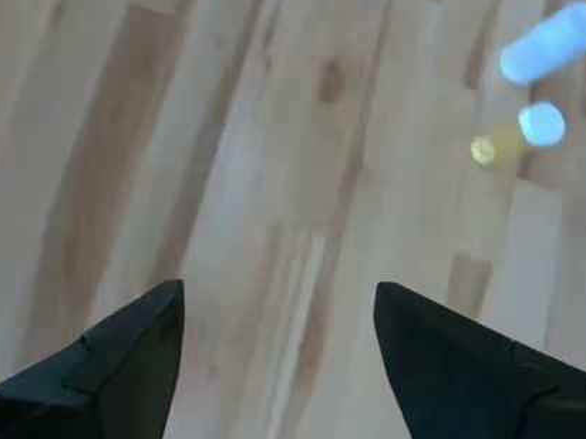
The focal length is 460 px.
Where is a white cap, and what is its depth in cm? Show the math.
Position in the image: (542, 121)
Opposite edges: (535, 105), (551, 145)
Size in the image = √((551 − 535)² + (145 − 105)²) = 43 px
Physical size ≈ 2.8 cm
Distance = focal length × physical size ÷ size in the image = 460 × 2.8 ÷ 43 = 30.0 cm
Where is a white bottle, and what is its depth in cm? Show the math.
Position in the image: (566, 36)
Opposite edges: (539, 25), (565, 65)
Size in the image = √((565 − 539)² + (65 − 25)²) = 48 px
Physical size ≈ 3.4 cm
Distance = focal length × physical size ÷ size in the image = 460 × 3.4 ÷ 48 = 32.6 cm
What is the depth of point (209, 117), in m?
0.314
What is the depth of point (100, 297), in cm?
28.4
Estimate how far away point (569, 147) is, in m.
0.362
